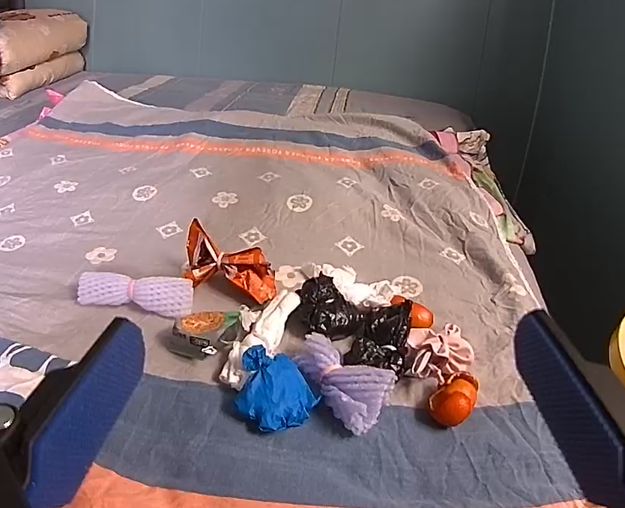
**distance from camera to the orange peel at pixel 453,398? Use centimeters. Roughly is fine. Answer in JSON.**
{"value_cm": 40}

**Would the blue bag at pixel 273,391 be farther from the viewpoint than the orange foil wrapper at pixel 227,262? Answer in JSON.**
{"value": false}

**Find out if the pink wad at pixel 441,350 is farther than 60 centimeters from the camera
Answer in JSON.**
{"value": false}

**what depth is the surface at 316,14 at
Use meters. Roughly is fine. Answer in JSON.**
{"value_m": 1.69}

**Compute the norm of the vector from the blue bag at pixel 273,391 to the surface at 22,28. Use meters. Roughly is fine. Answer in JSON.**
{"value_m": 1.78}

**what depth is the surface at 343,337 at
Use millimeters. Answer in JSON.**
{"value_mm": 524}

